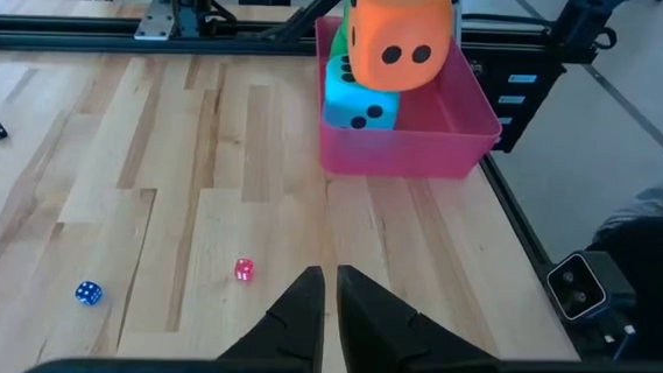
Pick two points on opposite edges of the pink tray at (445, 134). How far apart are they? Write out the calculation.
True size ~ 17.3 cm
Edges: (347, 173), (483, 95)
Apparent size = sqrt((483 - 347)**2 + (173 - 95)**2) = 157 px
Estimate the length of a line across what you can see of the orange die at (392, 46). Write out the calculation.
True size ~ 9.0 cm
Edges: (348, 46), (449, 46)
Apparent size = 449 - 348 = 101 px
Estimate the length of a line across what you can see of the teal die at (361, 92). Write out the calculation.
True size ~ 7.6 cm
Edges: (325, 90), (398, 96)
Apparent size = sqrt((398 - 325)**2 + (96 - 90)**2) = 73 px
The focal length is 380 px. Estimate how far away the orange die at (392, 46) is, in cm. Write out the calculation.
Depth = focal length * true size / apparent size = 380 * 9.0 / 101 = 33.9 cm
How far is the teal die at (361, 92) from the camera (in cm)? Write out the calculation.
Depth = focal length * true size / apparent size = 380 * 7.6 / 73 = 39.6 cm
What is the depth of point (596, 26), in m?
0.584
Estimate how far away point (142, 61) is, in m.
0.552
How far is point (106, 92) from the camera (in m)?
0.496
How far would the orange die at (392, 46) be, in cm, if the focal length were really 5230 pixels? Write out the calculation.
Depth = focal length * true size / apparent size = 5230 * 9.0 / 101 = 466.0 cm
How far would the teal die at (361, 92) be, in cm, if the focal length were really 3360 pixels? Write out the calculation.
Depth = focal length * true size / apparent size = 3360 * 7.6 / 73 = 349.8 cm
